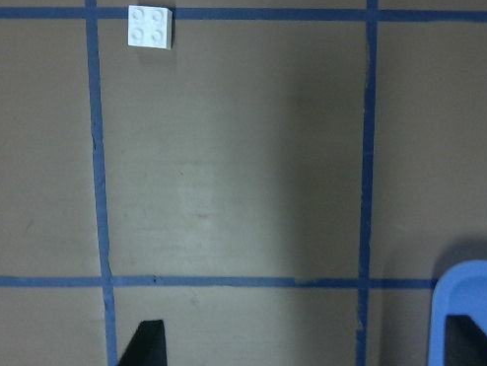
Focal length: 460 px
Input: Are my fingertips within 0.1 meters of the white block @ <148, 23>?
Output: No
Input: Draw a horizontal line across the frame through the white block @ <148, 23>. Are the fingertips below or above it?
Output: Below
